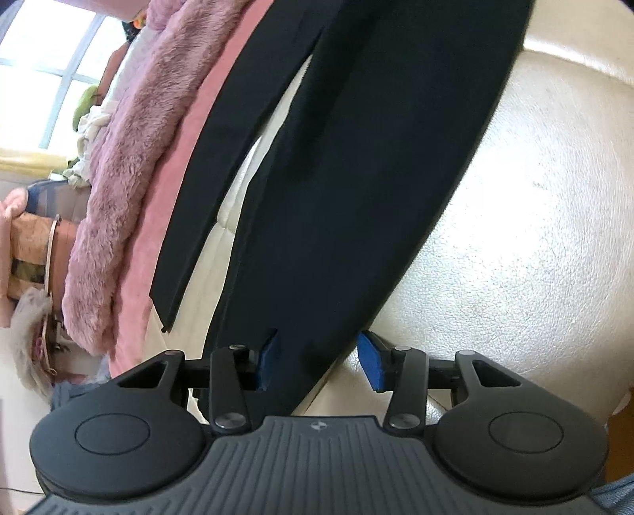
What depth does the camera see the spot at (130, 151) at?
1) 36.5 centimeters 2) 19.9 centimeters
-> 1
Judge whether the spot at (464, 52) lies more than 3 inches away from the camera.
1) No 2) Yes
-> 2
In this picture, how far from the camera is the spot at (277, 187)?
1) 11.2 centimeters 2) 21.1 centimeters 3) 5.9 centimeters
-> 2
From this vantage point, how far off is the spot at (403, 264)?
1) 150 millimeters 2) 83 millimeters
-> 1
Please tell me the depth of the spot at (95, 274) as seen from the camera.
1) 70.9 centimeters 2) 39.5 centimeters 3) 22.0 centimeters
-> 2
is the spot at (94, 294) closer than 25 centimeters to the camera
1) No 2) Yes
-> 1
